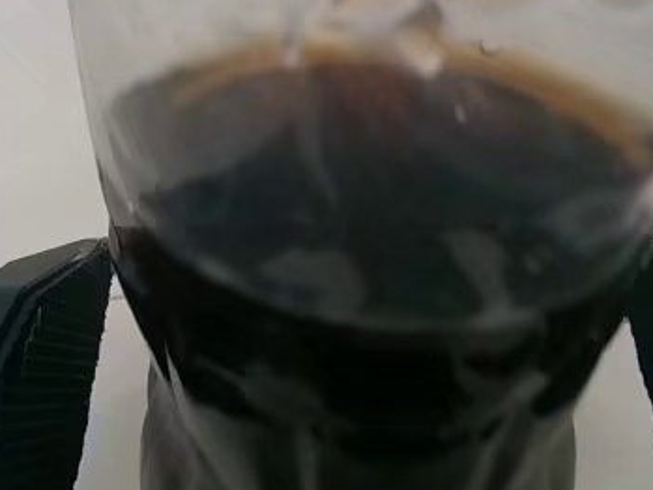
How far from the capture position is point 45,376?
75 mm

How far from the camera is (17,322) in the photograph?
0.235ft

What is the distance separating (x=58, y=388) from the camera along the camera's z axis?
0.258 ft

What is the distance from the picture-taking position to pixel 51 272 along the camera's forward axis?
81mm
